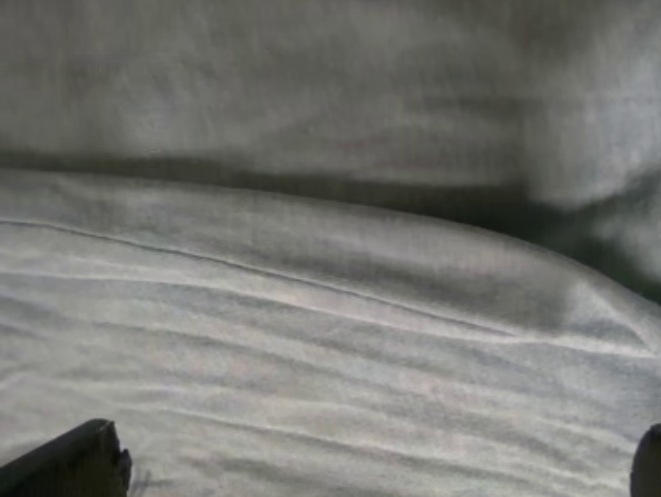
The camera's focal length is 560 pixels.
Q1. Is the arm lined up on the fabric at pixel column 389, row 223, give or take 2 inches? Return a boolean.
A1. True

Q2. Forward gap along the tool axis between gripper tips and the fabric? Answer in inches. Round it.
A2. 2 inches from the fingertips.

